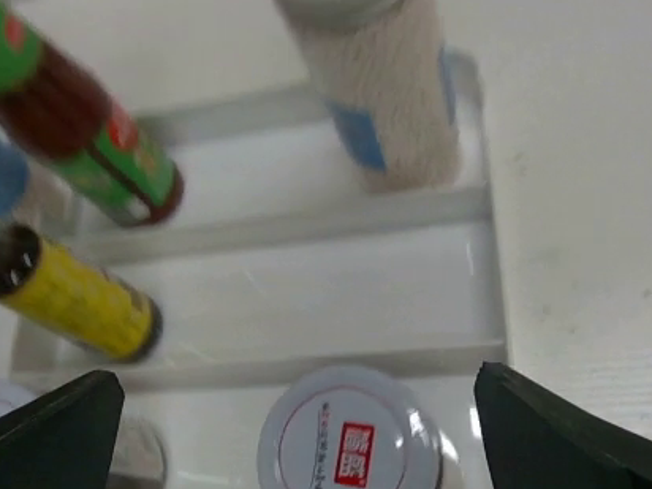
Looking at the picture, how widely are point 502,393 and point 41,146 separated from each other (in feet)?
0.870

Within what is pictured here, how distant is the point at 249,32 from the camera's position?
44.1 centimetres

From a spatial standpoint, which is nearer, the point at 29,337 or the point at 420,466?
the point at 420,466

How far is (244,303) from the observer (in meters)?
0.349

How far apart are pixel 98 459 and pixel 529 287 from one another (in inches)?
9.14

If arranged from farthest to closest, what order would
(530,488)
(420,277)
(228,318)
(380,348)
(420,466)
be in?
(228,318) → (420,277) → (380,348) → (420,466) → (530,488)

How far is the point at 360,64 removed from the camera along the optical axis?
0.796 feet

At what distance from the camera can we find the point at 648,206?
0.306m

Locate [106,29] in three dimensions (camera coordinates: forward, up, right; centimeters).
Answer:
(49.1, 16.5, -16.9)

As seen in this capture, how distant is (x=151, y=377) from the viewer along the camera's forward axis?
0.339 metres

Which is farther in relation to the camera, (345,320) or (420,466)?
(345,320)

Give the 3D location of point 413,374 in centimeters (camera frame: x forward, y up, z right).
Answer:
(30.4, -6.4, 4.3)

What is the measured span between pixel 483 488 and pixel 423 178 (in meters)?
0.153

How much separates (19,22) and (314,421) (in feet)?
0.704

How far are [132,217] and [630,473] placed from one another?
335mm

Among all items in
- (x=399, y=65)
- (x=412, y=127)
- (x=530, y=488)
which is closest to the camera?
(x=530, y=488)

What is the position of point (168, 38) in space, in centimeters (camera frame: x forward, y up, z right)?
(46.4, 14.9, -11.5)

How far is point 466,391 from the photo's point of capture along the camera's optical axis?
0.293 meters

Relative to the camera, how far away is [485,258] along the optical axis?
12.56 inches

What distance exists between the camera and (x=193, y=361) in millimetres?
338

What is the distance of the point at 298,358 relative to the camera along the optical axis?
0.314 m

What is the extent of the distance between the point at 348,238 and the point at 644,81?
0.576 ft

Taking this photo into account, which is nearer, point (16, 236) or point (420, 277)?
point (16, 236)
